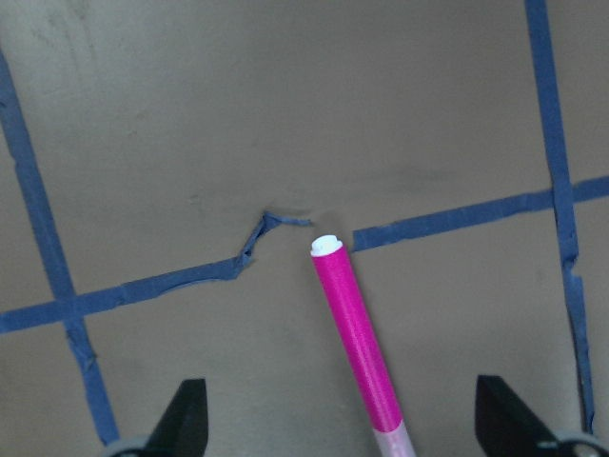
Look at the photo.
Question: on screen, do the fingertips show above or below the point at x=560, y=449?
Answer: Above

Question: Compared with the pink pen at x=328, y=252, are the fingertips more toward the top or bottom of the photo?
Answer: Bottom

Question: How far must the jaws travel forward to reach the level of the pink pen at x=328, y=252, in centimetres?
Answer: 4.1

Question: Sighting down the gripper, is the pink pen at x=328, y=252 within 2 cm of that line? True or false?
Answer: False

